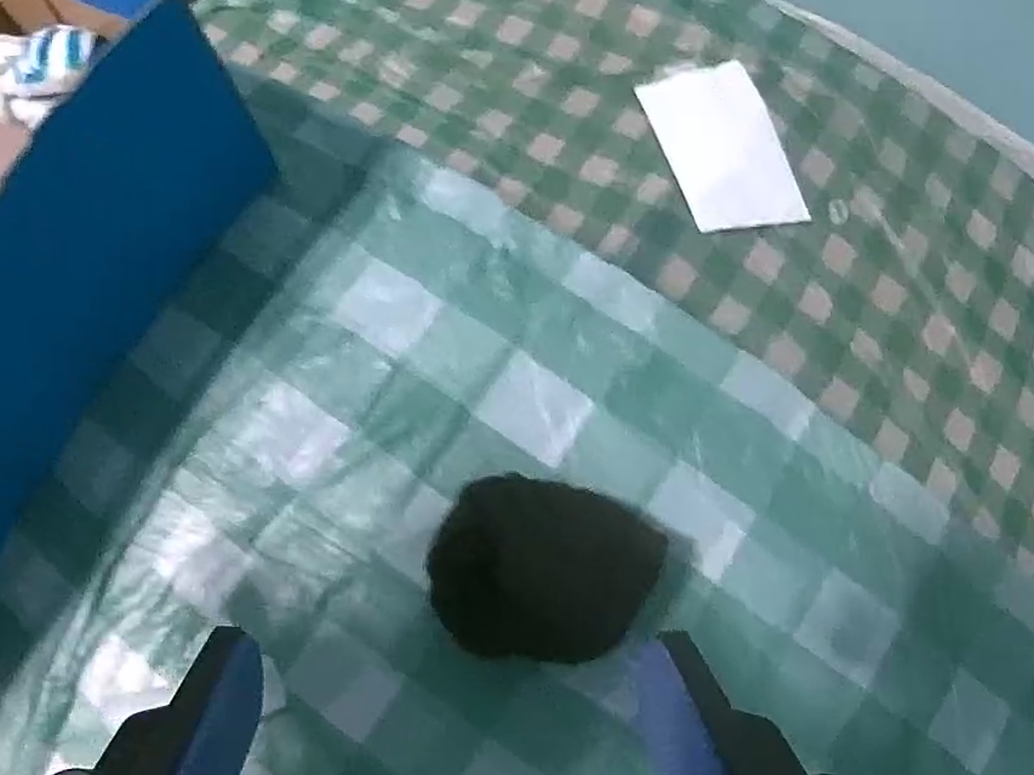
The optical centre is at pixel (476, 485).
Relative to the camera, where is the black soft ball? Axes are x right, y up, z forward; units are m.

[0.025, -0.033, 0.208]

